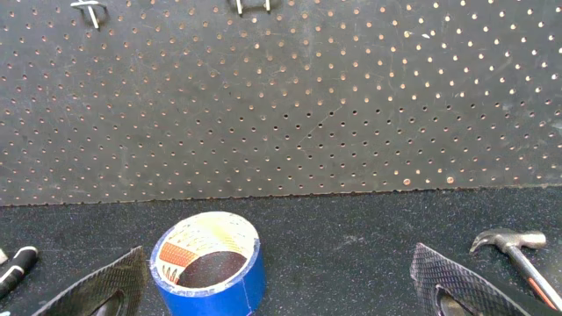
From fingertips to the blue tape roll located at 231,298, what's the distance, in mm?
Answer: 152mm
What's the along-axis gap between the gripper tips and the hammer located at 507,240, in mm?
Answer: 133mm
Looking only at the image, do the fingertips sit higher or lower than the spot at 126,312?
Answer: Higher
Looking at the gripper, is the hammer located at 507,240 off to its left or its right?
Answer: Right
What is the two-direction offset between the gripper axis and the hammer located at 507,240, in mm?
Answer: Right 214mm, down 120mm
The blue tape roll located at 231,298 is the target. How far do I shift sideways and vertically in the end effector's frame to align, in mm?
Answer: Left 39mm, down 127mm
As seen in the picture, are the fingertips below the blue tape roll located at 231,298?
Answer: No
